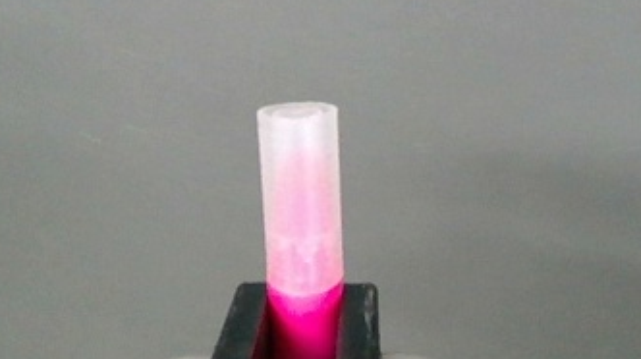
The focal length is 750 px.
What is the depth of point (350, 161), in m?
0.413
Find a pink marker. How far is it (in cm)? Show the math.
Position in the image: (300, 165)
Endpoints: (271, 318), (337, 316)
Apparent span = √((337 - 271)² + (318 - 316)²) = 66 px
Actual span ≈ 1.3 cm
Distance from the camera = focal length · actual span / apparent span = 750 · 1.3 / 66 = 14.8 cm
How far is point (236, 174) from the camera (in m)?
0.422
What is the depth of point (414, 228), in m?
0.415
